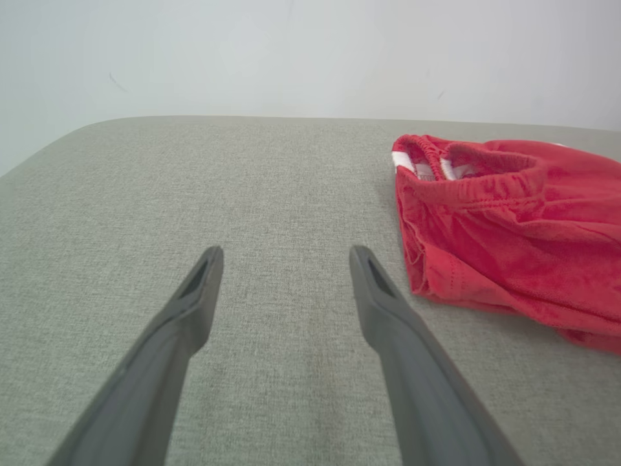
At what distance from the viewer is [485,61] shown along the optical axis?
0.568 meters

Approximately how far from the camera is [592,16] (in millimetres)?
529

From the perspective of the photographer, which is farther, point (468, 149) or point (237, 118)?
point (237, 118)

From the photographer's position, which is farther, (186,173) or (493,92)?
(493,92)

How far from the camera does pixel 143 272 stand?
199mm

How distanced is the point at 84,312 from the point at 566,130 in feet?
1.898

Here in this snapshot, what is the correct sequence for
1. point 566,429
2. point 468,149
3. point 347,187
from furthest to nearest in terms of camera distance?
point 347,187 > point 468,149 > point 566,429

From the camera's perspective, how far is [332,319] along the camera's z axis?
0.600ft

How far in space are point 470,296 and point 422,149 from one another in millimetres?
113

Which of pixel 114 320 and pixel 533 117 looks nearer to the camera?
pixel 114 320

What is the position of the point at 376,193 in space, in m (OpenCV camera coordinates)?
(0.054, -0.033, 0.270)

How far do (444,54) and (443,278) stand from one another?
53.1cm

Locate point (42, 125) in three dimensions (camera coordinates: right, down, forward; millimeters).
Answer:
(-543, -221, 583)

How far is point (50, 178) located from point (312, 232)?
0.901 ft

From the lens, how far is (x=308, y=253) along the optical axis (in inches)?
8.52

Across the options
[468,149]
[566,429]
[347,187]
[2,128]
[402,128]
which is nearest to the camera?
[566,429]

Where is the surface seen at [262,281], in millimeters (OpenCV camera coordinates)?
(-31, 31, 198)

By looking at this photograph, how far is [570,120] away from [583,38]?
5.55 inches

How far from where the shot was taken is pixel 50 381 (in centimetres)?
14.7

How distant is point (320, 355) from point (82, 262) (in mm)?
174

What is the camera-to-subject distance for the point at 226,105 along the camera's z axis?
0.593 m

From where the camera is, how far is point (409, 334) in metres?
0.076

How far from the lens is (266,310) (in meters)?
0.184
